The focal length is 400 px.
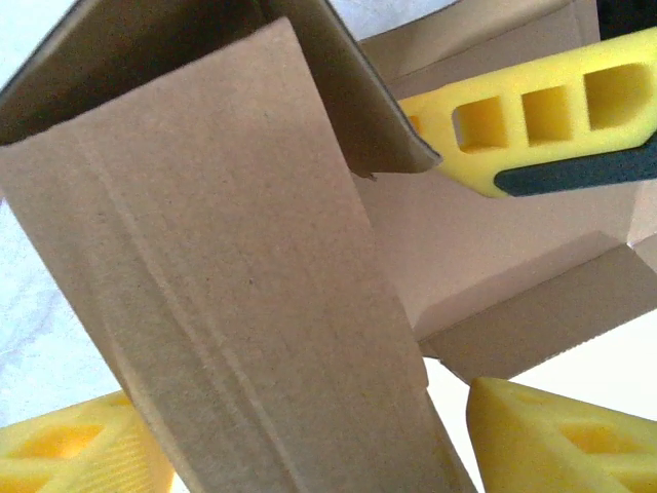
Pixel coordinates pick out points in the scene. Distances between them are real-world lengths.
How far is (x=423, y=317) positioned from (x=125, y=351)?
0.196 metres

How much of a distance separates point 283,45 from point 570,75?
5.2 cm

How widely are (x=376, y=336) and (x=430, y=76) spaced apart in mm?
182

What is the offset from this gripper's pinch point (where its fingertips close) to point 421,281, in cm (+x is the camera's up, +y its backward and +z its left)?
(1.6, -13.9, -5.6)

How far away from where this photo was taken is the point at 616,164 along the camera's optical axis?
7.4cm

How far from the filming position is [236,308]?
0.065 metres

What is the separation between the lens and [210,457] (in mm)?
67

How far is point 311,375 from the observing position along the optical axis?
0.224ft

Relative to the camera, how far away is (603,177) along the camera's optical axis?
0.250ft

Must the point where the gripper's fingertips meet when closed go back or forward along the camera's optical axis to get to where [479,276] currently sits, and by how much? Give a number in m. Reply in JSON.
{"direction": "forward", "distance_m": 0.144}

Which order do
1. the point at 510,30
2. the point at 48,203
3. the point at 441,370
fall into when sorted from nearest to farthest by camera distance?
the point at 48,203 → the point at 510,30 → the point at 441,370

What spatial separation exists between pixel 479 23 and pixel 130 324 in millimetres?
223

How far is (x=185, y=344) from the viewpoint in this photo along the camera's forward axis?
6.6cm

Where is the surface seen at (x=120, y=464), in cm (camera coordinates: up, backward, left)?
(-3.6, -6.6, 3.3)

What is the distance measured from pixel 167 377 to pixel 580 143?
0.277ft

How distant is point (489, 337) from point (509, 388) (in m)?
0.163

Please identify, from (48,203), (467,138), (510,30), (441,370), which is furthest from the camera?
(441,370)

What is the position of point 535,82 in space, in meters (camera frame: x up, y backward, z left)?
(0.030, -0.073, -0.039)

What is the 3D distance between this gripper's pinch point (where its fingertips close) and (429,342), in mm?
159

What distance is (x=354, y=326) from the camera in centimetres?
6.8

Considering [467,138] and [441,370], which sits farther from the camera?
[441,370]

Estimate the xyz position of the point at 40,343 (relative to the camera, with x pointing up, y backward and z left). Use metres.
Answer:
(-0.050, -0.209, 0.148)

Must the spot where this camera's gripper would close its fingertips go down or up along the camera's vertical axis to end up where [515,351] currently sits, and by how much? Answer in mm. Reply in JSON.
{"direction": "down", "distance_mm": 23}

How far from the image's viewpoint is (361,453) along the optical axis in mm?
71

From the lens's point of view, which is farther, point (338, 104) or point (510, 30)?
point (510, 30)

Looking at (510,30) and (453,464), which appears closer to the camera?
(453,464)

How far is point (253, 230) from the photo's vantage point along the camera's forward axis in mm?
62
